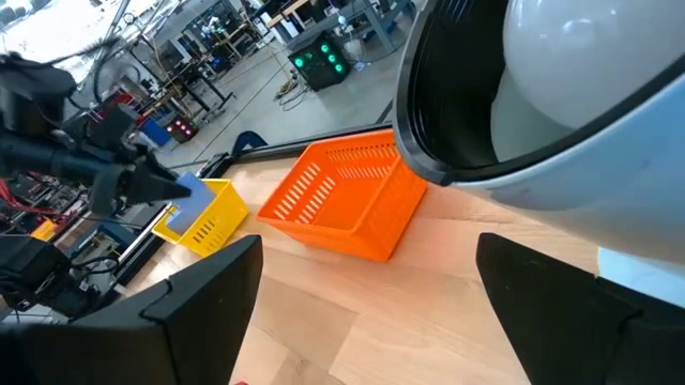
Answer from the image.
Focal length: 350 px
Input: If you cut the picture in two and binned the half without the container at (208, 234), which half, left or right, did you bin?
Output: Right.
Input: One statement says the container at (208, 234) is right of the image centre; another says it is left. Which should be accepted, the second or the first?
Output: The second.
